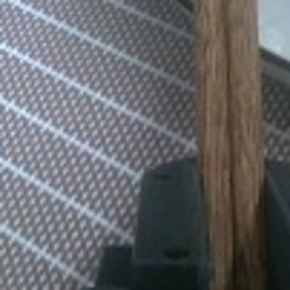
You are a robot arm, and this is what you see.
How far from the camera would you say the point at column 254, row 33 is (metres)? 0.103 m
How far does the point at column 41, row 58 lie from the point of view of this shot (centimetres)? 15.7 cm
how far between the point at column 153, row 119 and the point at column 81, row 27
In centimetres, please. 3.4 cm
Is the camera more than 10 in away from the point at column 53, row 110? No
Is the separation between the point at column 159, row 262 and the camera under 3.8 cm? No
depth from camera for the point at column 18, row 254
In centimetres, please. 13.3 cm
